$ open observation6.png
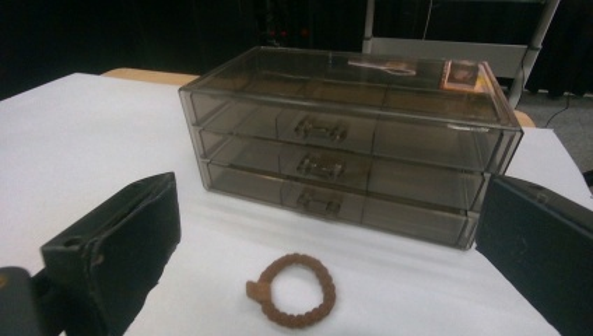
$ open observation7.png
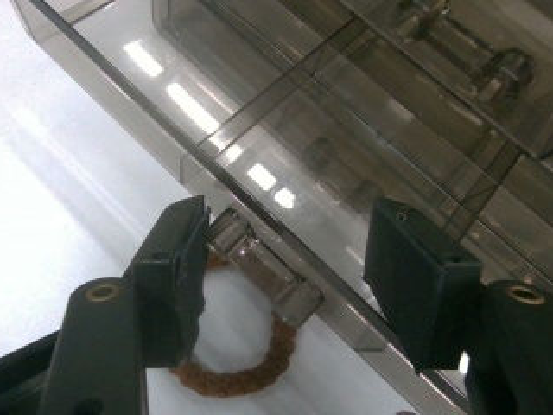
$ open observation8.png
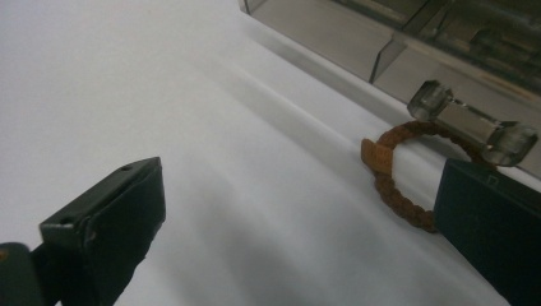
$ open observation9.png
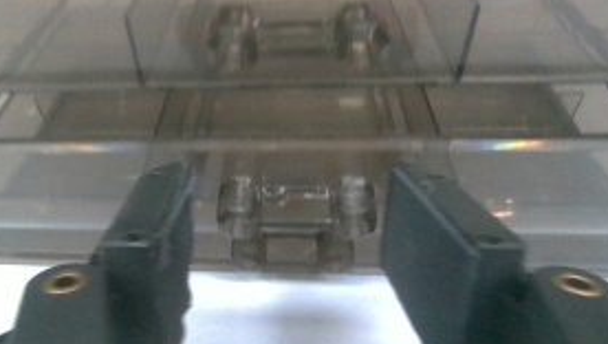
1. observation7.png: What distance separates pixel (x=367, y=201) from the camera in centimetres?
16.1
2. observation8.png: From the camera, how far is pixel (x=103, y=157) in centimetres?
14.9
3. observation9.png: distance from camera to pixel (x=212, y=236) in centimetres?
14.2
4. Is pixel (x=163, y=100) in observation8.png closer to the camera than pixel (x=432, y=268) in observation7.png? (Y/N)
N.
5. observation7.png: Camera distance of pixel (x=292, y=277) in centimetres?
8.5
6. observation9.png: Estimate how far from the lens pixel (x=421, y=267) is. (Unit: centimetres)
8.7
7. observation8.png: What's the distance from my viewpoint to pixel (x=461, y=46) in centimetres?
14.7
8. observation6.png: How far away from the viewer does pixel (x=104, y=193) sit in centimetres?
29.9
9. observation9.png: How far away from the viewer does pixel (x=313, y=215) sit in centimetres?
10.9
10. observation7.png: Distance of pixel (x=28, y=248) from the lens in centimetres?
12.9
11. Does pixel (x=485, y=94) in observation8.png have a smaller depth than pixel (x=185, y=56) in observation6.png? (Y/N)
Y.
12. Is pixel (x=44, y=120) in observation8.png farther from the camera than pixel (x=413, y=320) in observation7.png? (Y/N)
Y.
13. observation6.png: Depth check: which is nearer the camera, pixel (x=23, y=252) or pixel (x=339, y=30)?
pixel (x=23, y=252)
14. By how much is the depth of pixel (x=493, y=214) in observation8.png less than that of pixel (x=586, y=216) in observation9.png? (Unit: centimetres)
5.6
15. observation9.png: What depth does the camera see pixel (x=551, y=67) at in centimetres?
10.9
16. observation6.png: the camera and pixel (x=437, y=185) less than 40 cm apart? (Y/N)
Y.
